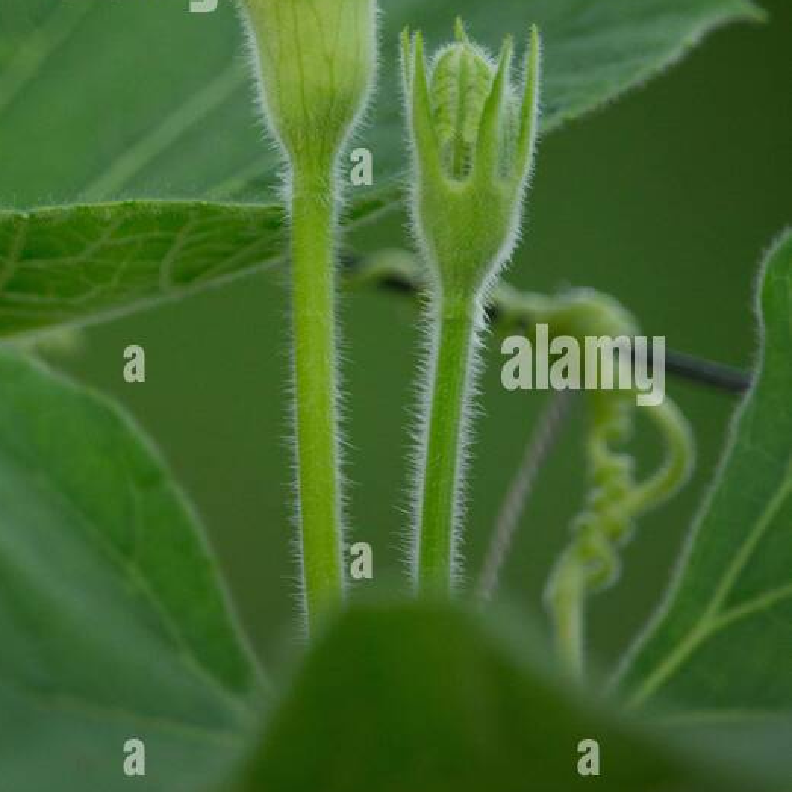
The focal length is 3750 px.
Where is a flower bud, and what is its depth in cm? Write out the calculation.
Pixel: (468, 156)
Edge pixels: (462, 26), (467, 296)
Apparent size = sqrt((467 - 462)^2 + (296 - 26)^2) = 270 px
True size ≈ 3.1 cm
Depth = focal length * true size / apparent size = 3750 * 3.1 / 270 = 43.1 cm
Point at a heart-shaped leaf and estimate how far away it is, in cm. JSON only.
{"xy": [144, 642], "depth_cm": 42.3}
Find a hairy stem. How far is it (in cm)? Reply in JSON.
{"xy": [323, 480], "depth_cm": 42.4}
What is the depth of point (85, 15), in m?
0.608
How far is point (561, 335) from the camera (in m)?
0.527
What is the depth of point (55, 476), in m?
0.429
